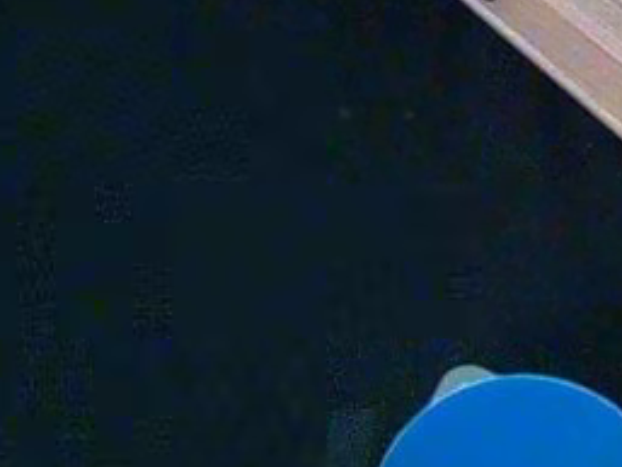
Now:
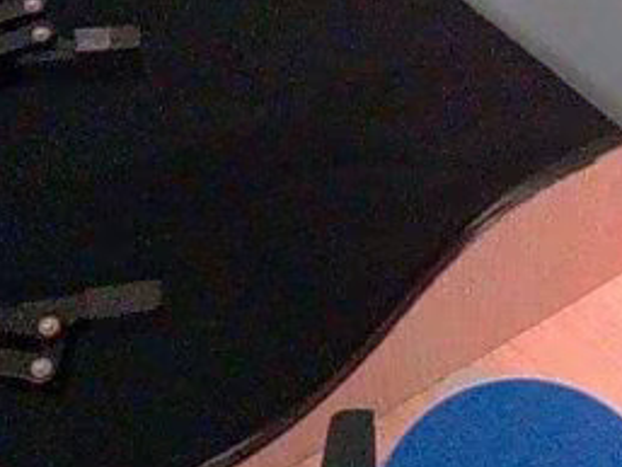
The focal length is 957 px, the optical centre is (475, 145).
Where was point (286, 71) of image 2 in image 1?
out of view
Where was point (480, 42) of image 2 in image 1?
out of view
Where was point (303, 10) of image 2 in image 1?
out of view
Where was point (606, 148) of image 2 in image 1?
out of view
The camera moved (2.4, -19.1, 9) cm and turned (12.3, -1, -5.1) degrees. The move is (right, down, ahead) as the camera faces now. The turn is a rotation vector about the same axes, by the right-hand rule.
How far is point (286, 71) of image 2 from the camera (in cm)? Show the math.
In image 1: out of view, so can't triangulate
Depth ≈ 48.4 cm
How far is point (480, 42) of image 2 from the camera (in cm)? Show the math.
In image 1: out of view, so can't triangulate
Depth ≈ 50.2 cm
